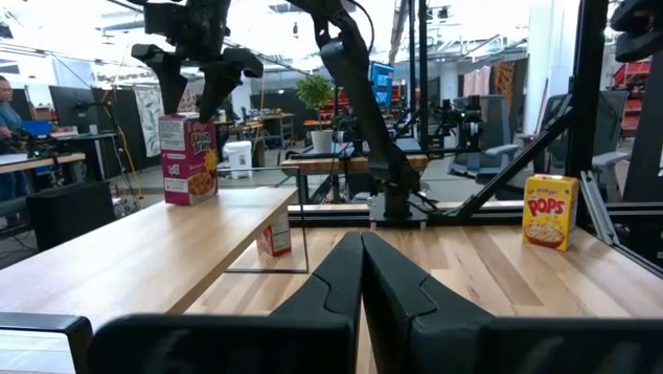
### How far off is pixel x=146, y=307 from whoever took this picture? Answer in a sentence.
Along the camera's viewing axis, pixel x=146, y=307 is 21.9 cm out.

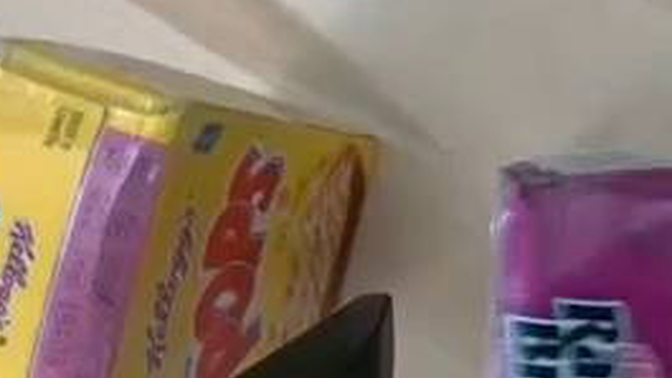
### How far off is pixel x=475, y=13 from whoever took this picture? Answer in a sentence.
Along the camera's viewing axis, pixel x=475, y=13 is 25.6 cm out.

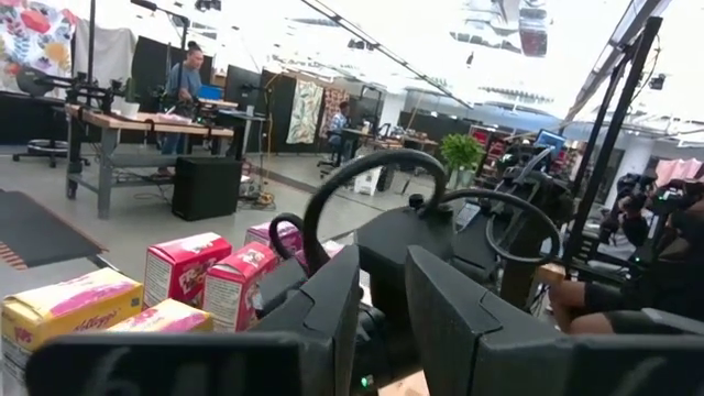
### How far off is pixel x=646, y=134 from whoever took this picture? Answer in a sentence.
Along the camera's viewing axis, pixel x=646, y=134 is 441.8 cm out.

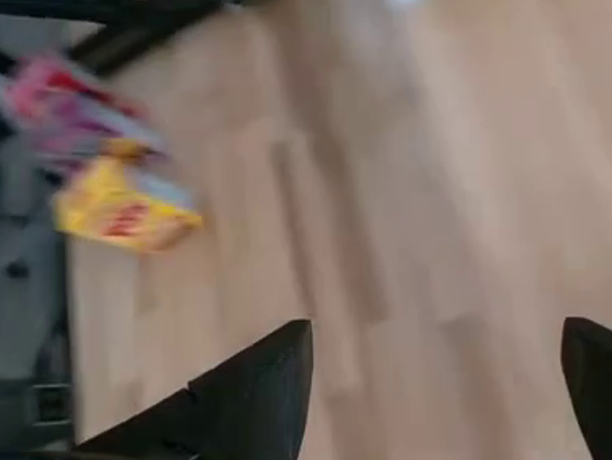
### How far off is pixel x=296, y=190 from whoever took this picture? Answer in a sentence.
Along the camera's viewing axis, pixel x=296, y=190 is 57.0 cm out.

